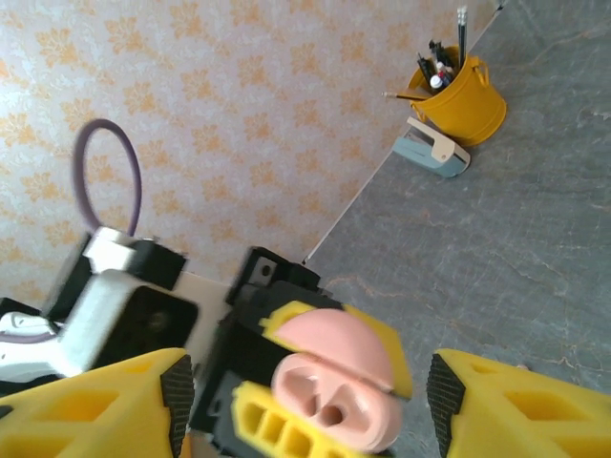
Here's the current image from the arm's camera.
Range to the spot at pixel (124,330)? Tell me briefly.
13.5 centimeters.
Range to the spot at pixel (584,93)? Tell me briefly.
45.9 centimeters.
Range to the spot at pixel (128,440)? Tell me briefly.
6.3 centimeters.
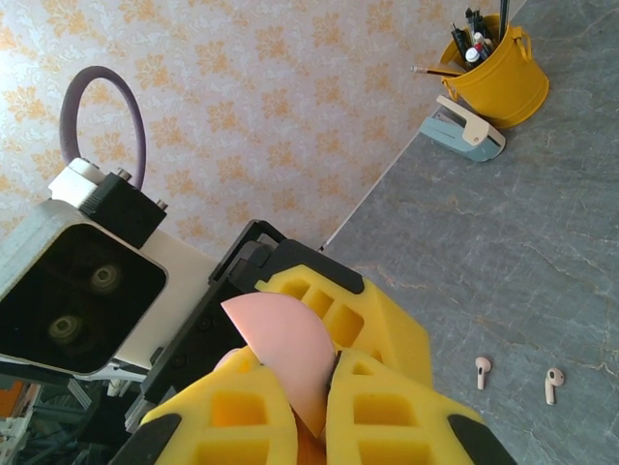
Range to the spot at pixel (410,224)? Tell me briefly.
58.9 centimeters.
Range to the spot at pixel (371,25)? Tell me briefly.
62.8 centimeters.
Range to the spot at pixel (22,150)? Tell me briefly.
58.1 centimeters.
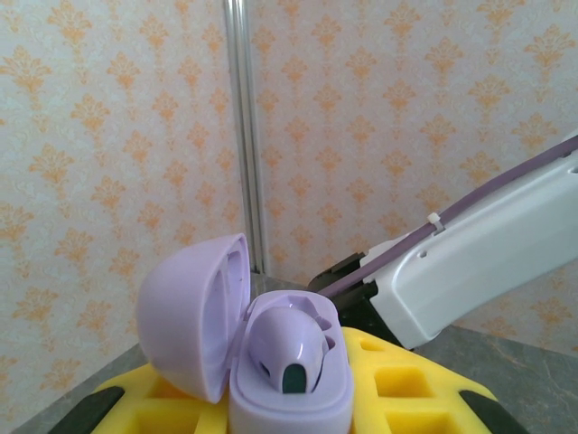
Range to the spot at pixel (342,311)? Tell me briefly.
22.3 centimeters.
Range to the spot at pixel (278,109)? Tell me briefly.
77.2 centimeters.
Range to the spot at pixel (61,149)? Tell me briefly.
50.1 centimeters.
